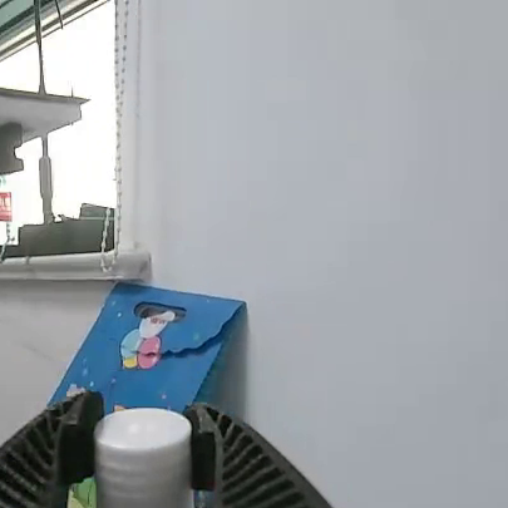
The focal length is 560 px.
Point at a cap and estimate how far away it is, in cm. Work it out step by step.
Position in the image: (143, 444)
Endpoints: (95, 480), (189, 477)
Size in the image = sqrt((189 - 95)^2 + (480 - 477)^2) = 94 px
Real size ≈ 1.9 cm
Depth = focal length * real size / size in the image = 560 * 1.9 / 94 = 11.3 cm
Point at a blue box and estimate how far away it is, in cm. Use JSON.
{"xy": [156, 353], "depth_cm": 56.3}
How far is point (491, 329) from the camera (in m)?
0.402
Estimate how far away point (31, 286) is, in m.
0.764
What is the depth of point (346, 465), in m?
0.480
